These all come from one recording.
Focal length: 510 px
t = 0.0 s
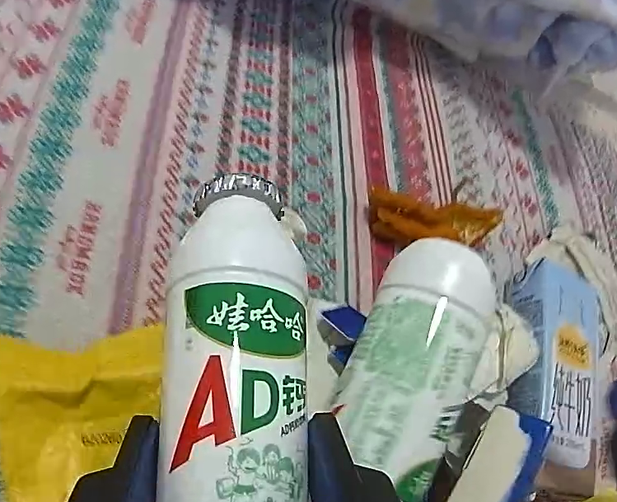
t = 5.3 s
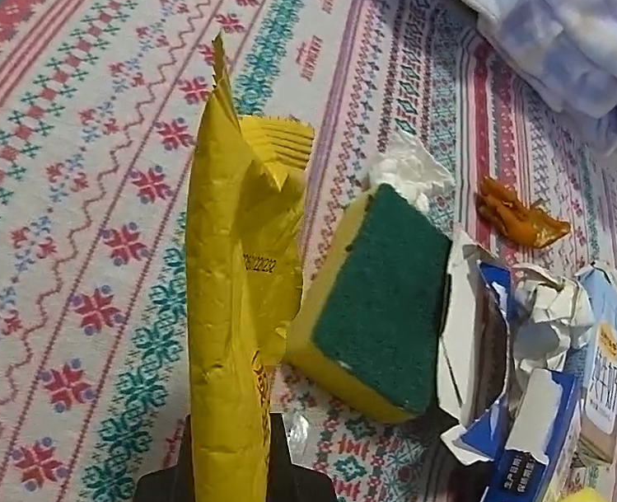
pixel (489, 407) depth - 20.1 cm.
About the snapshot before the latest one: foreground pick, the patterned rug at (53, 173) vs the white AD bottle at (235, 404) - The white AD bottle.
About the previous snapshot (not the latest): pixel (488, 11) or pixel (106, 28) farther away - Pixel (488, 11).
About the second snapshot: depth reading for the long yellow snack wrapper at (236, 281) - 7.9 cm.
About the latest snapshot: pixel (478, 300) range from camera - 22.2 cm.
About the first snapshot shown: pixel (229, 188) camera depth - 13.4 cm.
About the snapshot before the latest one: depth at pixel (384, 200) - 24.4 cm.
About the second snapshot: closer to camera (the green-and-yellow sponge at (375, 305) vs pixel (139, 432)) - Pixel (139, 432).
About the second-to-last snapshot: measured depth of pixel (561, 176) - 36.4 cm.
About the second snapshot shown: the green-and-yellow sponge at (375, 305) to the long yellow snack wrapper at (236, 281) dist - 12.4 cm.
